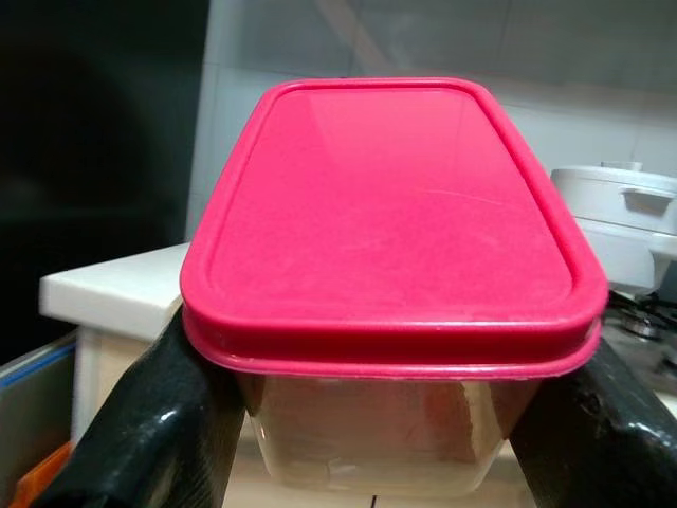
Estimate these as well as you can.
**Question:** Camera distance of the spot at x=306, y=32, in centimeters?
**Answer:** Approx. 86.2cm.

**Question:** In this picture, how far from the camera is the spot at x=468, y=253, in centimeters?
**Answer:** Approx. 6.6cm.

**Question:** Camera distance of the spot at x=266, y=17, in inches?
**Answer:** Approx. 34.2in.

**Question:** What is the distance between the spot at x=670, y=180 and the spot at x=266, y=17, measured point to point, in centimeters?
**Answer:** Approx. 76.7cm.

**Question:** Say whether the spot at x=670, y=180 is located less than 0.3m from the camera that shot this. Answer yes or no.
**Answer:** No.

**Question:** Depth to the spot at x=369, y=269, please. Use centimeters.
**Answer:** Approx. 6.4cm.

